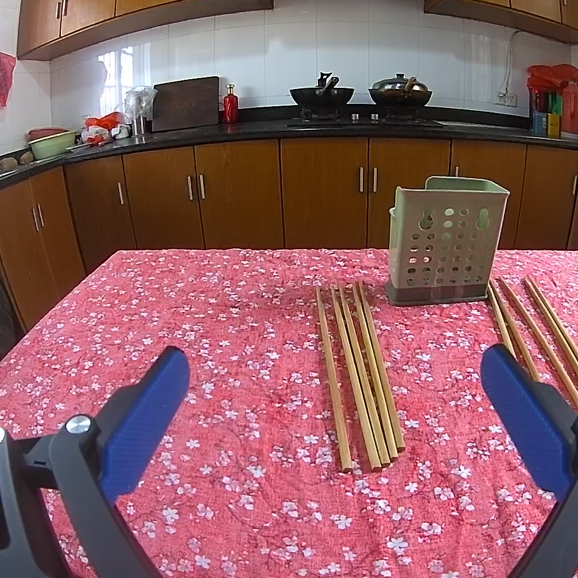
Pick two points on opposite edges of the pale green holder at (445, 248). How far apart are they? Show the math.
Actual size ≈ 15.8 cm
Edges: (444, 303), (451, 177)
Size in pixels = √((451 − 444)² + (303 − 177)²) = 126 px
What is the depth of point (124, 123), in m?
1.79
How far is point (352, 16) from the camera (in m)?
1.73
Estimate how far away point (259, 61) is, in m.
1.80
